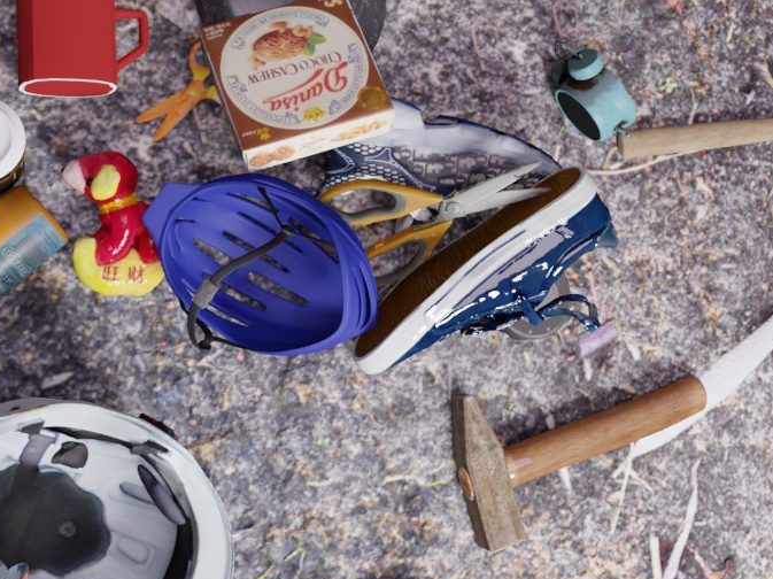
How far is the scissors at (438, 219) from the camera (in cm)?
101.8
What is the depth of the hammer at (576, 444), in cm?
112.3
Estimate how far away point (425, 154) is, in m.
1.021
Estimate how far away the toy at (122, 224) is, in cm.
96.9
